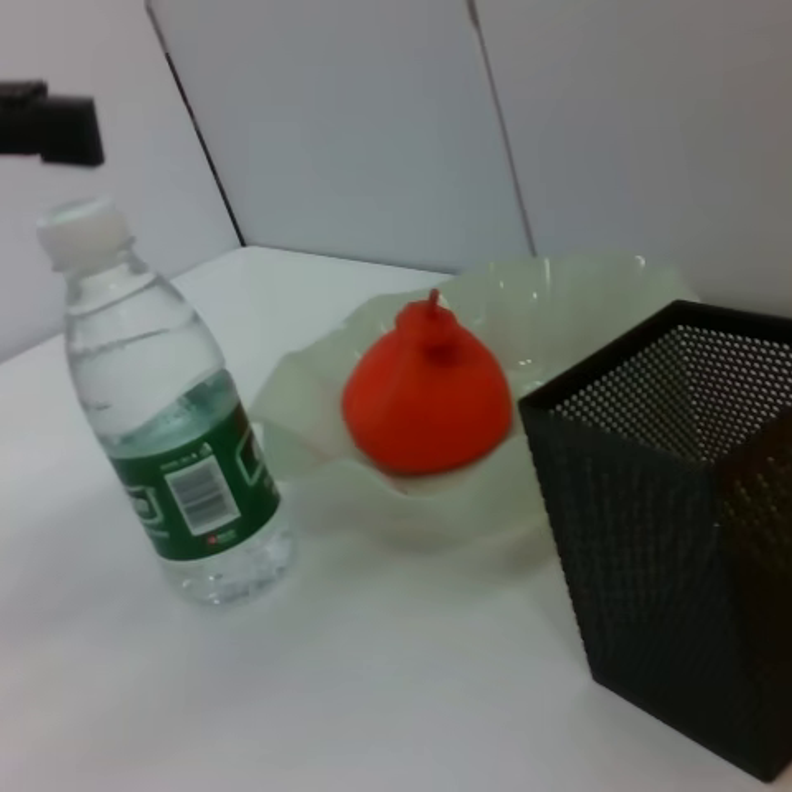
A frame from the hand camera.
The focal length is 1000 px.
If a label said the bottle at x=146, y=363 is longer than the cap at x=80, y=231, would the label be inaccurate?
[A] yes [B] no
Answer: [B]
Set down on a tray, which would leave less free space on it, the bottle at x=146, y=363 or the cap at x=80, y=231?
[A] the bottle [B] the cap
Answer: [A]
